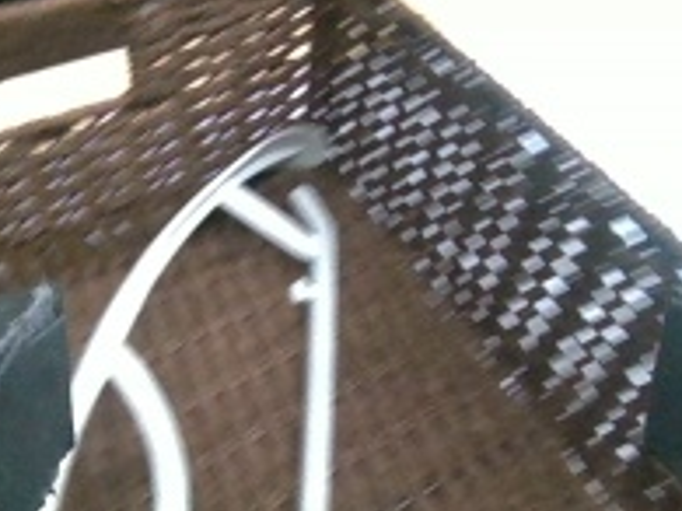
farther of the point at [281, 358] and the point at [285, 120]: point at [285, 120]
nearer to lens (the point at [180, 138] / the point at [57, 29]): point at [57, 29]
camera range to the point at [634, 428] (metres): 0.269
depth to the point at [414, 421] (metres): 0.312
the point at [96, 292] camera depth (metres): 0.335
